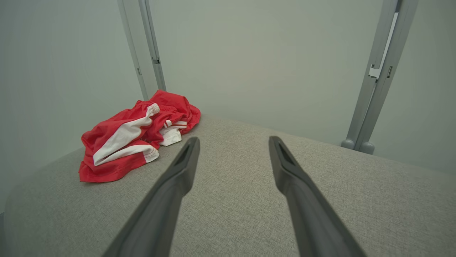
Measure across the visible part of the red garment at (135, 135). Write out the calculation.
True size ≈ 28.6 cm
Edge pixels: (79, 168), (190, 104)
Size in pixels = √((190 − 79)² + (168 − 104)²) = 128 px
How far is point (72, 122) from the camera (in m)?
0.627
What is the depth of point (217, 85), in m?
0.771
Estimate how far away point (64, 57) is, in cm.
57.5
